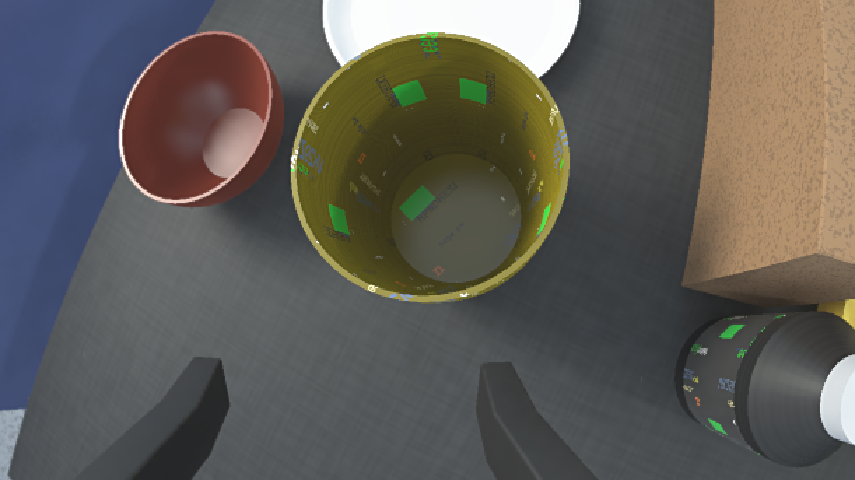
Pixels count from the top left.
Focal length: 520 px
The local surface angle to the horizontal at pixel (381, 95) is 87°.
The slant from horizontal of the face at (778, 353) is 56°.
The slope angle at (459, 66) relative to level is 88°.
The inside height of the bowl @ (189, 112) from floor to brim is 5.3 cm.
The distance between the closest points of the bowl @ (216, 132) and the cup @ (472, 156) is 5.1 cm.
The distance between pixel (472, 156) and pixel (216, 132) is 16.8 cm.
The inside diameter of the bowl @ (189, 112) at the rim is 10.1 cm.
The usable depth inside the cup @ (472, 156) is 10.8 cm.
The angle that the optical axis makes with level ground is 78°.
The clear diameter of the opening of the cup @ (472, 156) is 9.6 cm.
